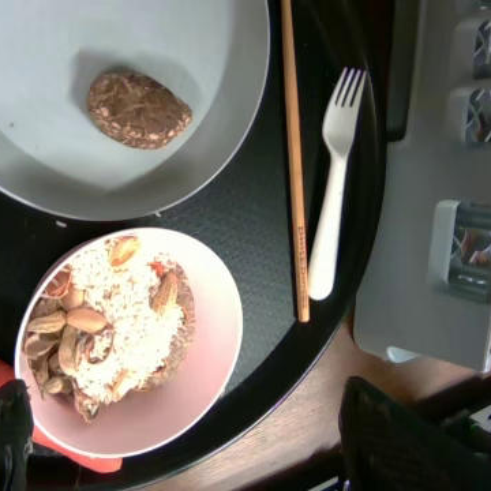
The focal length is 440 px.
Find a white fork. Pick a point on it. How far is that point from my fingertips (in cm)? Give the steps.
Where the fingertips would meet: at (185, 401), depth ≈ 9.5 cm
White fork: at (341, 115), depth ≈ 30.3 cm
Forward = object depth - fingertip depth = 30.3 - 9.5 = 20.8 cm
Right of the fingertips ≈ 10.5 cm
Down from the fingertips ≈ -12.3 cm
Straight-line distance = sqrt(forward^2 + right^2 + down^2) = sqrt(20.8^2 + 10.5^2 + (-12.3)^2) = 26.3 cm
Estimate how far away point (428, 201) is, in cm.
29.9
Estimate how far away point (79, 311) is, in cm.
22.8
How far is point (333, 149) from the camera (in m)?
0.306
